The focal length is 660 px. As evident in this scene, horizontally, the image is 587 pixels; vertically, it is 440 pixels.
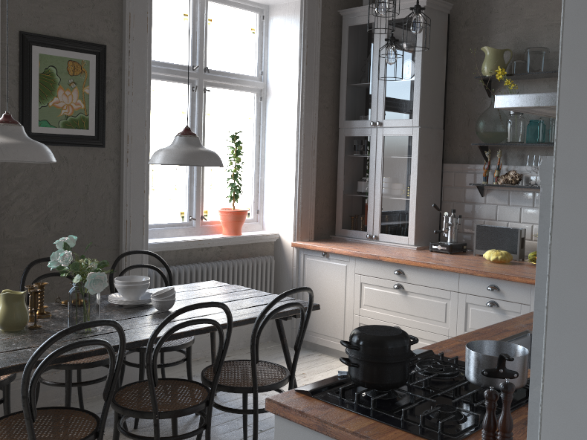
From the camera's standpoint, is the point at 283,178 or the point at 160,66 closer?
the point at 160,66

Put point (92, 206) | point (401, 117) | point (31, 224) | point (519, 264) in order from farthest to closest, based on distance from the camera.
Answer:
point (401, 117), point (519, 264), point (92, 206), point (31, 224)

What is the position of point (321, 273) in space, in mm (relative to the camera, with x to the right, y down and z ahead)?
(215, 409, 5081)

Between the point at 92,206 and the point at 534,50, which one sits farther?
the point at 534,50

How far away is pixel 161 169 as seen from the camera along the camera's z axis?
902 cm

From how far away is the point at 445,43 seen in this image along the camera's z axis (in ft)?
16.7

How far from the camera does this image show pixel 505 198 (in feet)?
15.9

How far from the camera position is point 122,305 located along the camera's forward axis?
3339mm

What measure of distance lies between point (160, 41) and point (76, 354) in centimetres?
697

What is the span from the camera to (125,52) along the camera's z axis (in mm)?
4057

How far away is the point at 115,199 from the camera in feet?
13.6

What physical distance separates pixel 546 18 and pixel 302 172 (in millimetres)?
2124

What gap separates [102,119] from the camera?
400 centimetres

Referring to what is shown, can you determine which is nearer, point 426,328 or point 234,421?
point 234,421

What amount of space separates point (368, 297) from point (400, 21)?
2.13m

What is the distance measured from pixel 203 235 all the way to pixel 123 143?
3.82ft

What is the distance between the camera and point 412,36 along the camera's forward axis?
494cm

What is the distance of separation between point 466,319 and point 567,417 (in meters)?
3.13

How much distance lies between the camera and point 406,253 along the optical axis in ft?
15.7

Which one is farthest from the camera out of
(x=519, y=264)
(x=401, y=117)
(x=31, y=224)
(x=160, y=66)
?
(x=401, y=117)

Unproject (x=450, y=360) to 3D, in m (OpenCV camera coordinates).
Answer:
(0.50, 0.44, 2.07)

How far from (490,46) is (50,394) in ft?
12.7

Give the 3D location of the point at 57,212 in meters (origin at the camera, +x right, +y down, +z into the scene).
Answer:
(-1.38, -0.04, 3.88)
